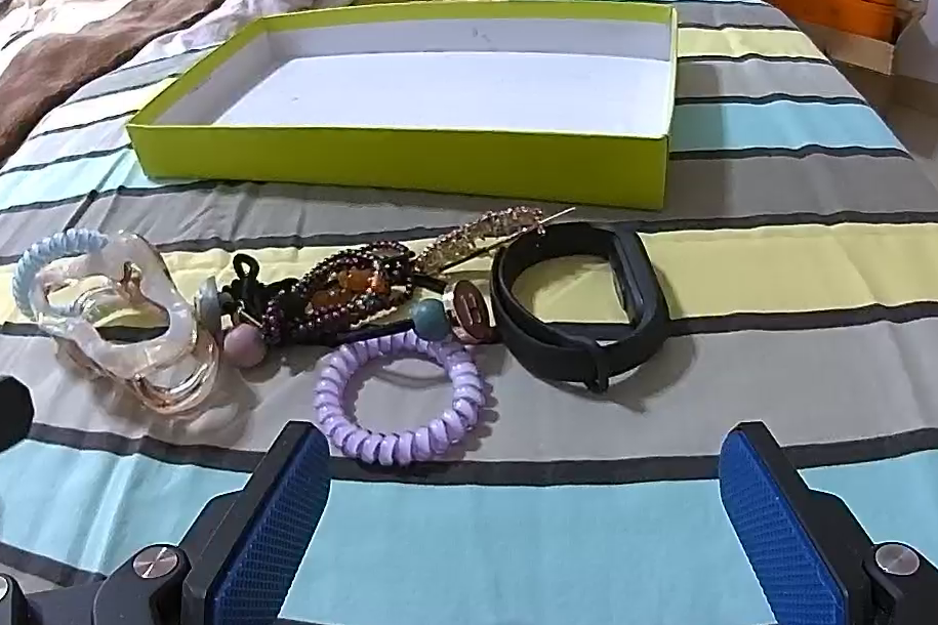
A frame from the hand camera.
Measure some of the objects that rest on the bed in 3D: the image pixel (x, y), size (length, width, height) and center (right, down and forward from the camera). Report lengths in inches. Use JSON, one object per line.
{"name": "black fitness band", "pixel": [549, 352], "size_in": [2.7, 2.0, 0.6], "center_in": [1.3, -0.2, 8.0]}

